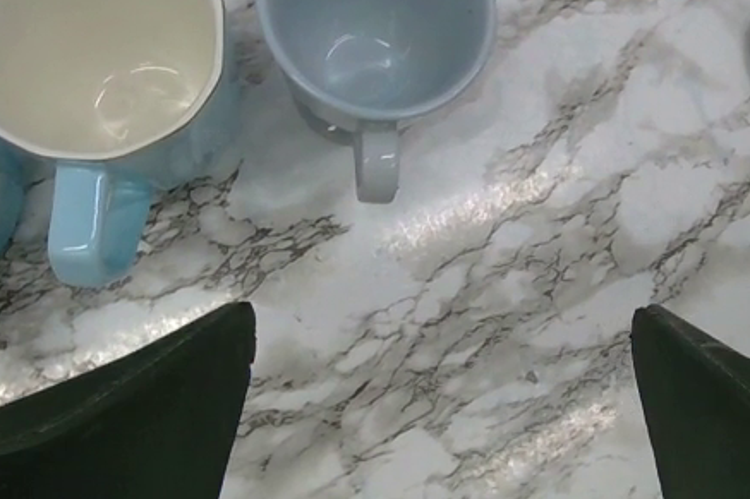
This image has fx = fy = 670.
**Question:** On which side should I place a label so it sits over the light blue cream-lined mug, left or right?
A. right
B. left
**Answer:** B

**Question:** Is the light blue cream-lined mug lost if only the left half of the frame is kept?
A. no
B. yes
**Answer:** A

